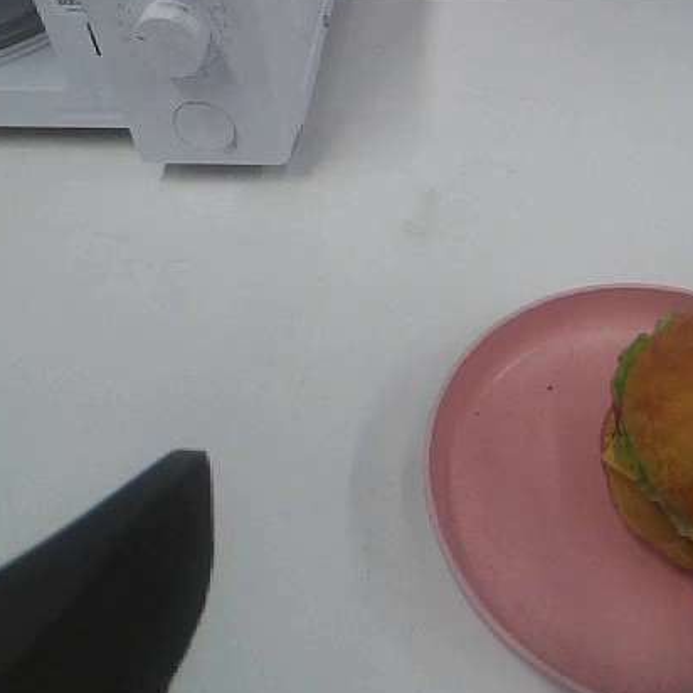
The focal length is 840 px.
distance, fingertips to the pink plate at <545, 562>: 25cm.
